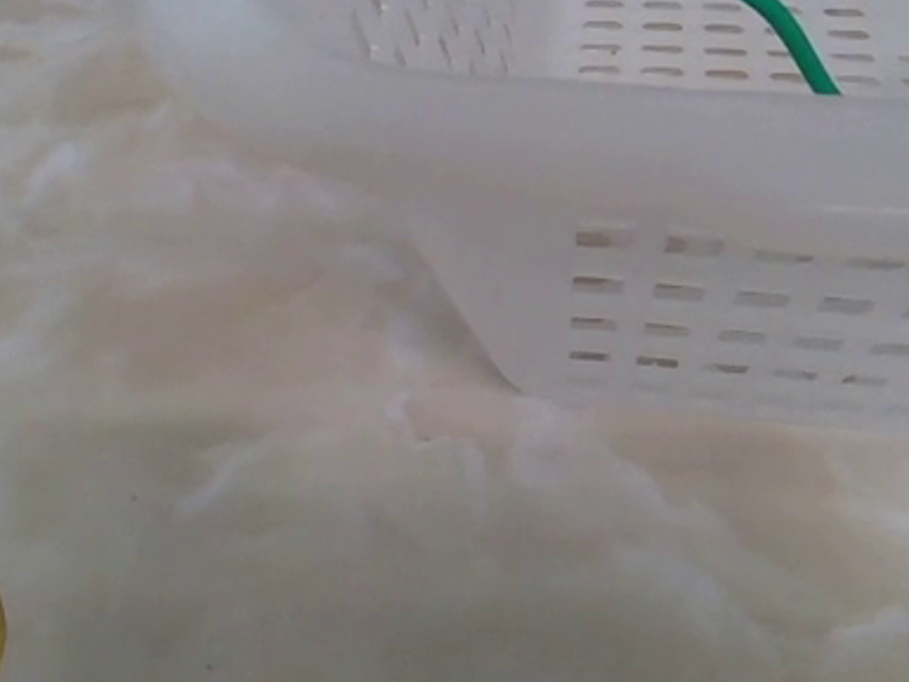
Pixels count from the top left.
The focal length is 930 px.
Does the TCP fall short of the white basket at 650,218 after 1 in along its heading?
No

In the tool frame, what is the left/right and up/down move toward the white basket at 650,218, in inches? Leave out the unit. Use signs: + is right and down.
(0.7, -1.4)

